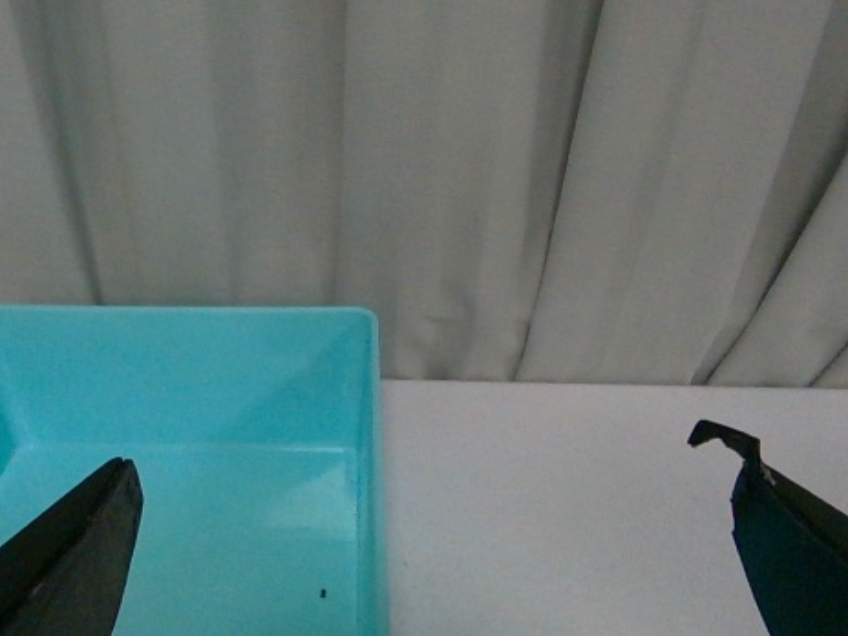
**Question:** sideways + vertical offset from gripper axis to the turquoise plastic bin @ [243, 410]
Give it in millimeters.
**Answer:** 78 left, 212 down

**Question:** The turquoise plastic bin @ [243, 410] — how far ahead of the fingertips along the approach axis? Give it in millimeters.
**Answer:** 286

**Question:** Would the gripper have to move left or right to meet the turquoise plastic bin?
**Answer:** left

